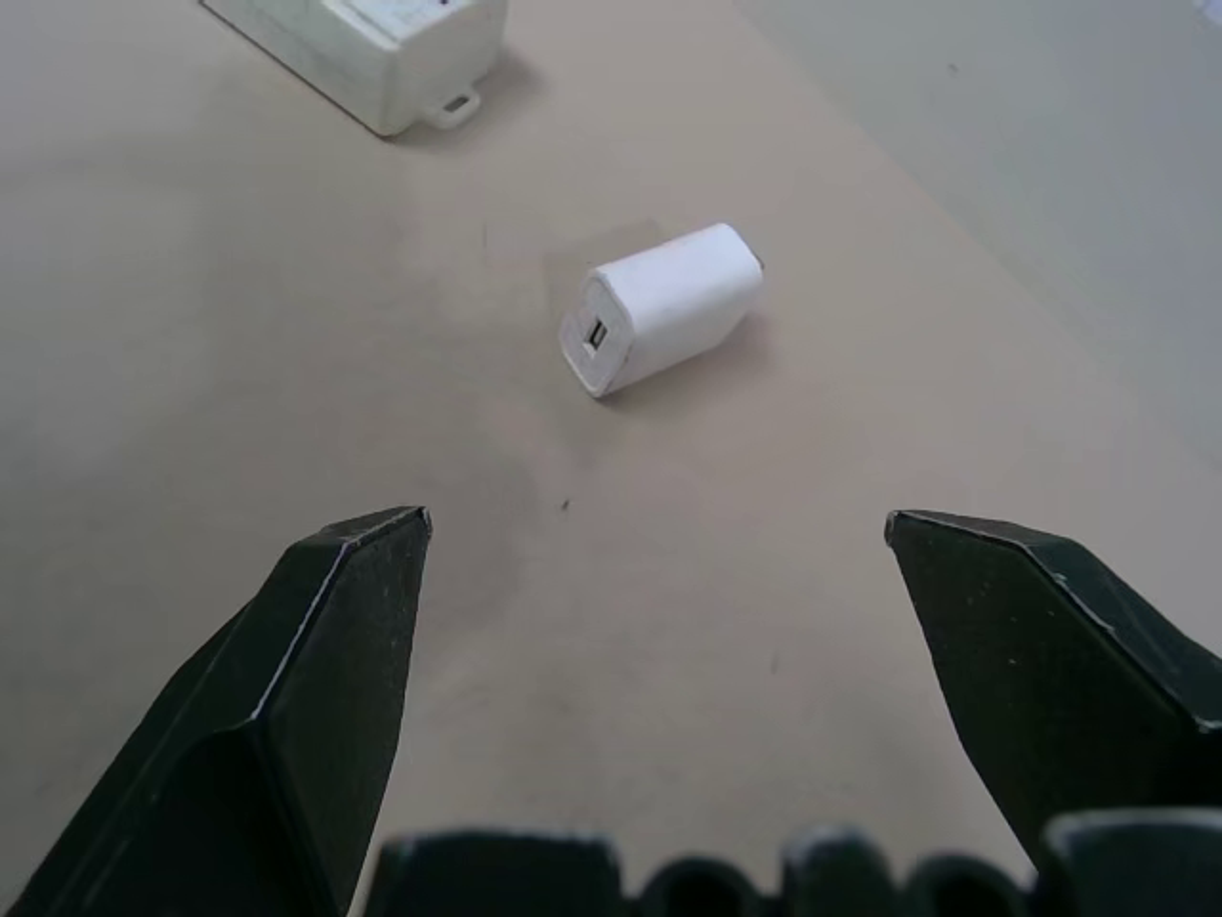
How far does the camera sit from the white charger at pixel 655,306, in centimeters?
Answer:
It's about 18.7 centimeters away.
